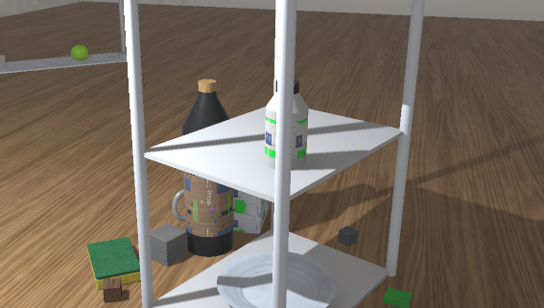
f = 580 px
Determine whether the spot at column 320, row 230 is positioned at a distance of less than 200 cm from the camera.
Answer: Yep
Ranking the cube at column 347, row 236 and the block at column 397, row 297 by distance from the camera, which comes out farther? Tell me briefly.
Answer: The cube is the farther one.
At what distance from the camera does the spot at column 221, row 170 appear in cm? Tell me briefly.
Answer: Roughly 74.4 cm.
